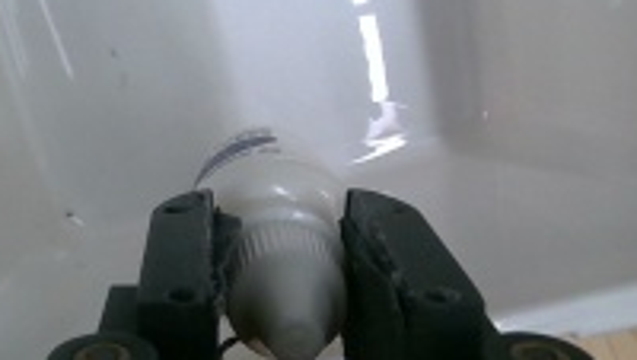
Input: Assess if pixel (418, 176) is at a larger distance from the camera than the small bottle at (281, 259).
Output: yes
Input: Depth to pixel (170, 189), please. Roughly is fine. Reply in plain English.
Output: The depth at pixel (170, 189) is 9 inches.
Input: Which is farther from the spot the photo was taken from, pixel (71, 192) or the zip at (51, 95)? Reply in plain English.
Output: I can't answer that: there isn't a zip in the photo.
